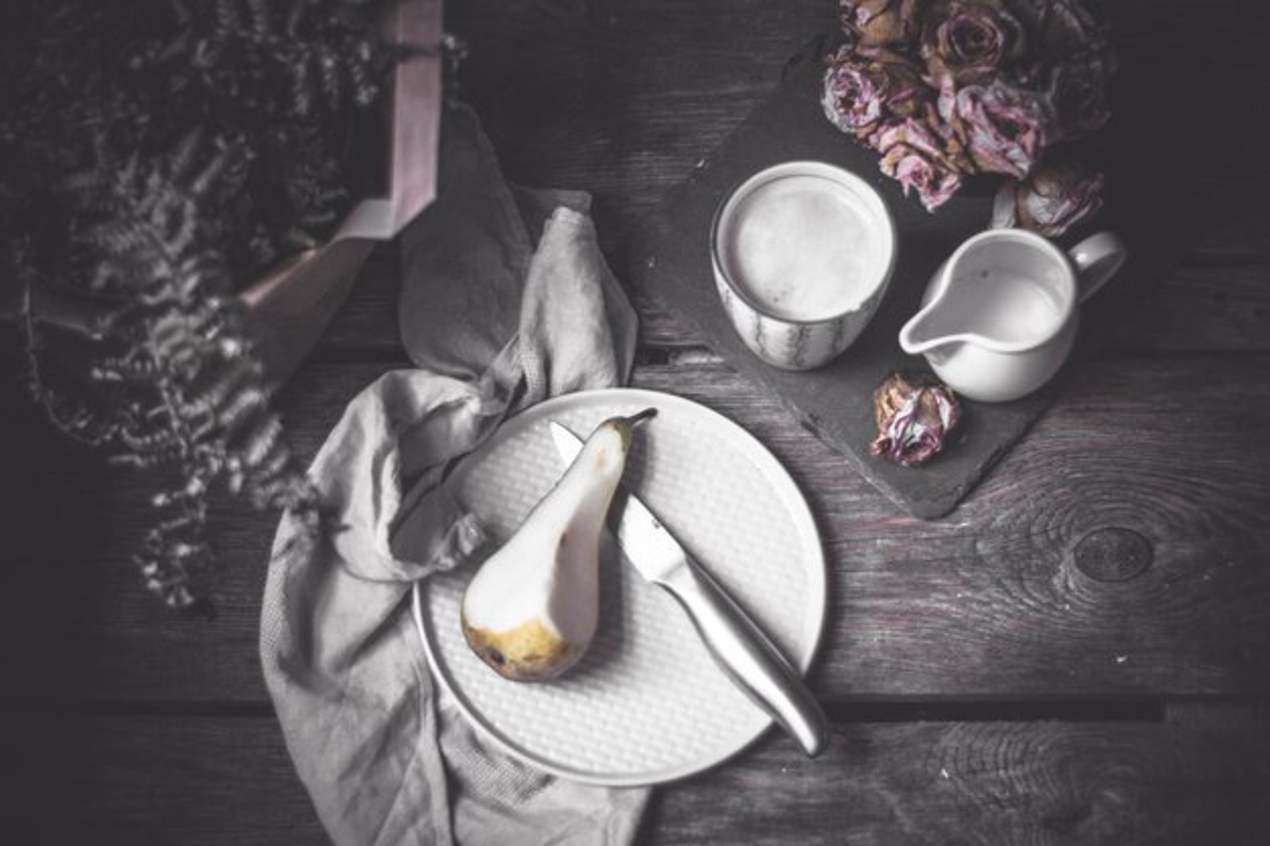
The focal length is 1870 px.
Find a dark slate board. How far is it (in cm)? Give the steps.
Position in the image: (879, 347)
Opposite edges: (713, 157), (989, 465)
Size in the image = √((989 - 713)² + (465 - 157)²) = 414 px
Real size ≈ 21.7 cm
Distance from the camera = focal length · real size / size in the image = 1870 · 21.7 / 414 = 98.0 cm
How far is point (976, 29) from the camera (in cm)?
88.4
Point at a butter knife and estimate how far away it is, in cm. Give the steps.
Position in the image: (713, 613)
Opposite edges: (550, 427), (822, 747)
Size in the image = √((822 - 550)² + (747 - 427)²) = 420 px
Real size ≈ 20.9 cm
Distance from the camera = focal length · real size / size in the image = 1870 · 20.9 / 420 = 93.1 cm
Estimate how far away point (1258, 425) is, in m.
0.978
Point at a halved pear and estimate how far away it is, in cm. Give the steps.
Position in the image: (550, 569)
Opposite edges: (500, 674), (621, 418)
Size in the image = √((621 - 500)² + (674 - 418)²) = 283 px
Real size ≈ 13.9 cm
Distance from the camera = focal length · real size / size in the image = 1870 · 13.9 / 283 = 91.8 cm
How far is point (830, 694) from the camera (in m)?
0.963
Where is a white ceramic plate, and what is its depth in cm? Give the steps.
Position in the image: (642, 625)
Opposite edges: (548, 767), (727, 423)
Size in the image = √((727 - 548)² + (767 - 423)²) = 388 px
Real size ≈ 19.9 cm
Distance from the camera = focal length · real size / size in the image = 1870 · 19.9 / 388 = 95.9 cm
